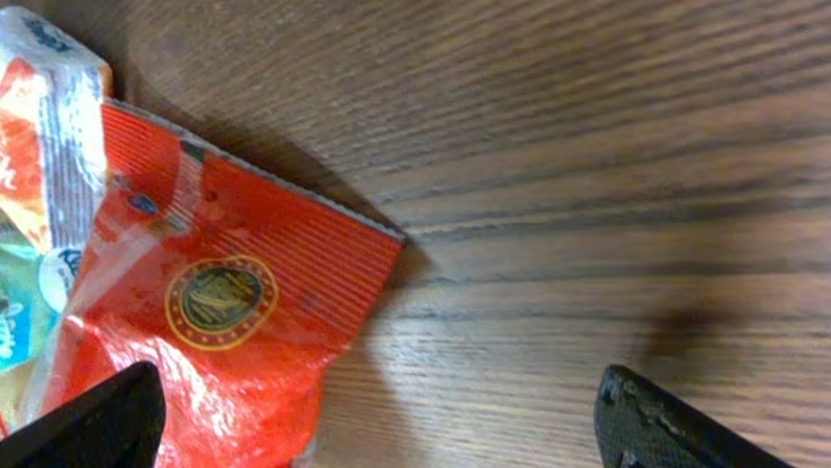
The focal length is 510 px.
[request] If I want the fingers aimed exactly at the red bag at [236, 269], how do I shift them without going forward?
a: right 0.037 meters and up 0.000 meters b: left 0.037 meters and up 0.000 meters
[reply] b
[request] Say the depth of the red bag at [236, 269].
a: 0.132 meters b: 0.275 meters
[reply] a
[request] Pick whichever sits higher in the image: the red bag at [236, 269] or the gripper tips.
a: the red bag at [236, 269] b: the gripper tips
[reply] a
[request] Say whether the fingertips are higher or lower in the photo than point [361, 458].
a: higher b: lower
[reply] a
